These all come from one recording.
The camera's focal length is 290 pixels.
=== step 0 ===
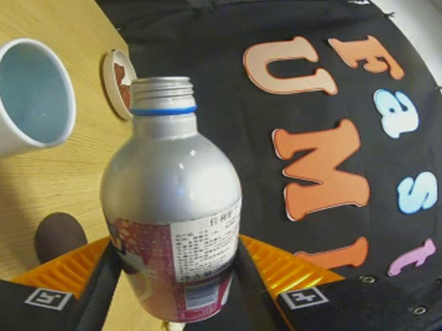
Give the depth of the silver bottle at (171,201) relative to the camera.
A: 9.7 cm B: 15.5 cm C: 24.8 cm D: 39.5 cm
A
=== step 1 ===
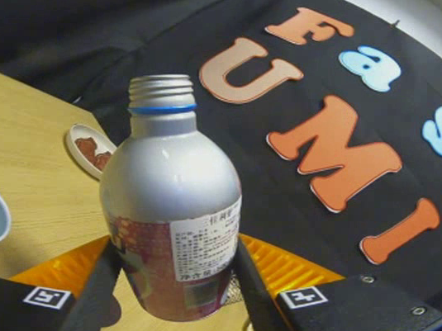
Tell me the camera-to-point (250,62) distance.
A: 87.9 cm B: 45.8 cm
A
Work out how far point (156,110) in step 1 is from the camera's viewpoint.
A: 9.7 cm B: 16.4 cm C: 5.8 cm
A
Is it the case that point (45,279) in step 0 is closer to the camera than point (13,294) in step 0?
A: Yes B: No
B
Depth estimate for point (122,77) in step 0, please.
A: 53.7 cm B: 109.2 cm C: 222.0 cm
A
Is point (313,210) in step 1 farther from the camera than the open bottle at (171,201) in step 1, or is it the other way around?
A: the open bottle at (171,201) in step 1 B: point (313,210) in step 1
B
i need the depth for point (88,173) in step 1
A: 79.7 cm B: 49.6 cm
B
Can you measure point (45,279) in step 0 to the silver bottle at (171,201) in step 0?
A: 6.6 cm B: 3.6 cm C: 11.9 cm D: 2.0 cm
A
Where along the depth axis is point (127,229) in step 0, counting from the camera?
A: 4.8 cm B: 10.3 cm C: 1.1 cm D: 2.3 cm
B
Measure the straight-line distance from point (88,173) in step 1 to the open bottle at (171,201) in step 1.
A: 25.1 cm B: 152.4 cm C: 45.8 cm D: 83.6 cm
C
